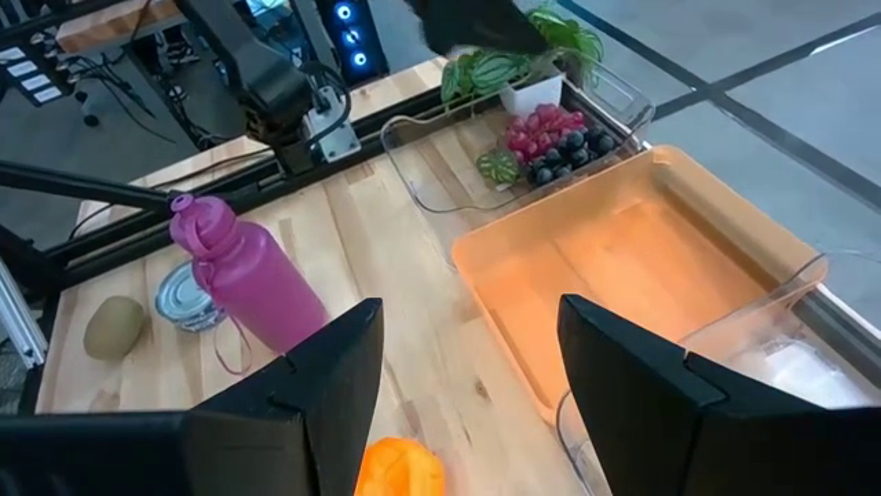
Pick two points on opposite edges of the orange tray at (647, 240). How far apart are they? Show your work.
True size ≈ 25.5 cm
Edges: (497, 334), (735, 193)
Apparent size = √((735 − 497)² + (334 − 193)²) = 277 px
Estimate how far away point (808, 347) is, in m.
0.37
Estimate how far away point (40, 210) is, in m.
2.10
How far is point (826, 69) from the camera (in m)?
1.73
